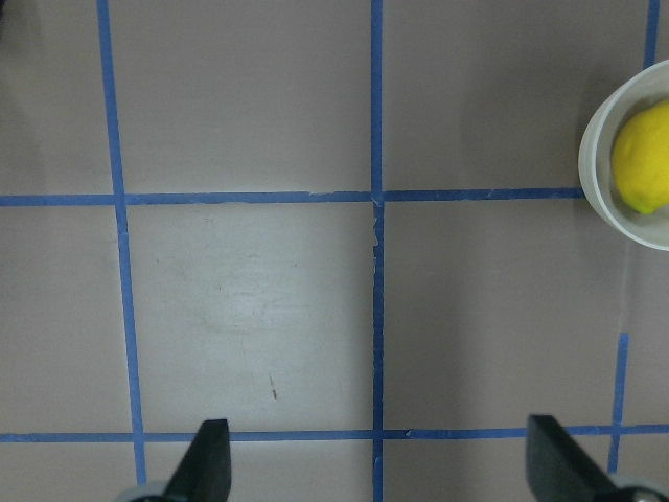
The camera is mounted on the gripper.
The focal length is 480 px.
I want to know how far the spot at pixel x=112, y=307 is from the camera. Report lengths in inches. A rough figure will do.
18 inches
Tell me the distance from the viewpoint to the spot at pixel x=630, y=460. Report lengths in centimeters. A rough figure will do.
50 centimeters
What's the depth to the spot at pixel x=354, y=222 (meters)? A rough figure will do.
0.45 meters
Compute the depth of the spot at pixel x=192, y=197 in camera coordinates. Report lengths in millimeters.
450 millimeters
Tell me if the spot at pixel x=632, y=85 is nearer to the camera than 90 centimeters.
yes
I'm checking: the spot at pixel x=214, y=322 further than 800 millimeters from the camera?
no
